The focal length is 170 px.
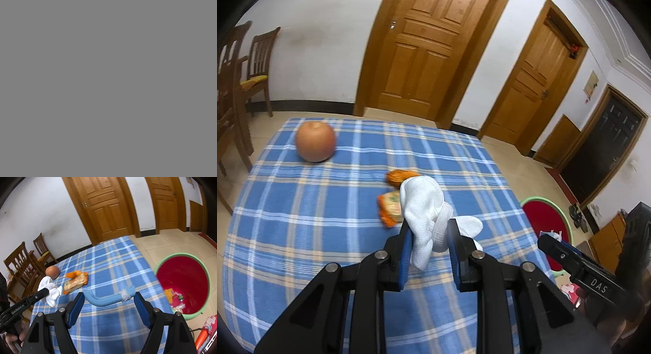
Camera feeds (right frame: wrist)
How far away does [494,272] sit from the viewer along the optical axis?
65 millimetres

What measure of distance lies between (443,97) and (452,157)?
60.51 inches

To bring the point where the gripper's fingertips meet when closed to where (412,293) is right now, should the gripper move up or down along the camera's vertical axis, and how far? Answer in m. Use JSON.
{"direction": "down", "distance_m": 0.095}

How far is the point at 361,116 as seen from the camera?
1.468 metres

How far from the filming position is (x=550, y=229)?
43.6 centimetres

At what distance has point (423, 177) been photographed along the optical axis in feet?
0.429

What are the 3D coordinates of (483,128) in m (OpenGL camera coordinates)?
(0.579, 0.586, -1.778)

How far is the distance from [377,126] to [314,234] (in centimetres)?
28.3

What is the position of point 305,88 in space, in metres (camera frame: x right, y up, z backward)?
(-1.168, 0.849, -1.037)

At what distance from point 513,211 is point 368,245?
28.1 cm

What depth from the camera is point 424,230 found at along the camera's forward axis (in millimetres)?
109

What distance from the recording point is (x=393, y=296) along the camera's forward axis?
14.9 centimetres

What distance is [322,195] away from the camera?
8.00 inches

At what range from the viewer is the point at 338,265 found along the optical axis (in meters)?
0.066

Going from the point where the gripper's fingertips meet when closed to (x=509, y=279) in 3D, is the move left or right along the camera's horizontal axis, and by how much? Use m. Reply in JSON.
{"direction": "right", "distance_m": 0.037}

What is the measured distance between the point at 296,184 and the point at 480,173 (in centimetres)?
36.4

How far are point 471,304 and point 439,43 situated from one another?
70.81 inches

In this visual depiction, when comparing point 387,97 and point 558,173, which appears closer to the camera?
point 387,97

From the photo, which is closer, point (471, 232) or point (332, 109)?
point (471, 232)

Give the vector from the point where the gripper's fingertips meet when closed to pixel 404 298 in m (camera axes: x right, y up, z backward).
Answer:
(-0.031, -0.097, -0.022)

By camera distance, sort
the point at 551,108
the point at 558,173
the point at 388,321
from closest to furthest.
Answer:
the point at 388,321
the point at 551,108
the point at 558,173

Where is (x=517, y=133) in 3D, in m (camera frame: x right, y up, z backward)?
(1.255, 0.685, -2.164)

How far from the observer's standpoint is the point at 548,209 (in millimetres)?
432

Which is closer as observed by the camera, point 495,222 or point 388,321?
point 388,321

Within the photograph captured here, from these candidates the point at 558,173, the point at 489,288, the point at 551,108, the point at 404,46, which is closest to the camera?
the point at 489,288

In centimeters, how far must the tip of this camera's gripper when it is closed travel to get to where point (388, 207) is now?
9.6

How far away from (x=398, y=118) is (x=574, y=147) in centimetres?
284.0
